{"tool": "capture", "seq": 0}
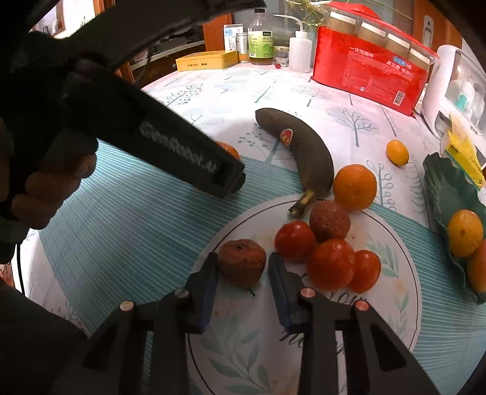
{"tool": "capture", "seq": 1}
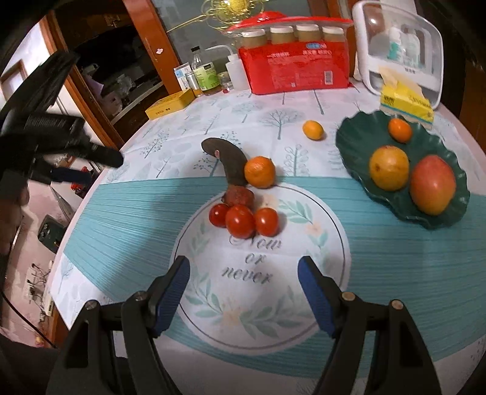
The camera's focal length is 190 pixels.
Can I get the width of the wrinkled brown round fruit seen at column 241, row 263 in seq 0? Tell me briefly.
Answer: Probably around 0.029 m.
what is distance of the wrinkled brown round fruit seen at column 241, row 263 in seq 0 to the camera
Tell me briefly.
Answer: 0.103 m from the camera.
